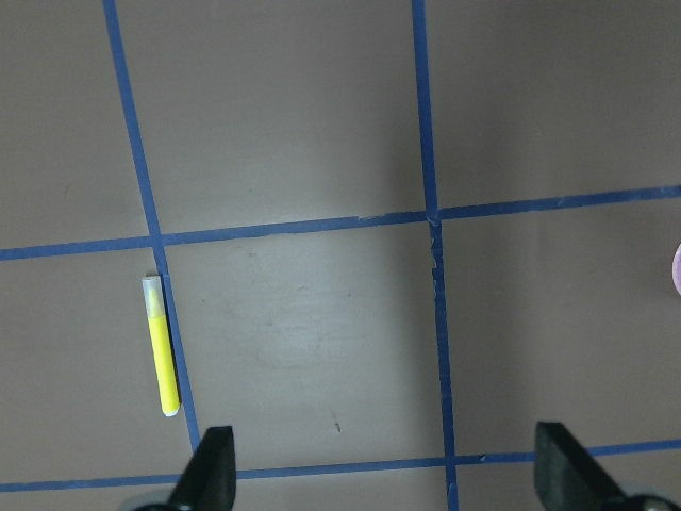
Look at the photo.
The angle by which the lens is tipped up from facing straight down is 13°.
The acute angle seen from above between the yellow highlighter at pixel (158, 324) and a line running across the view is 86°.
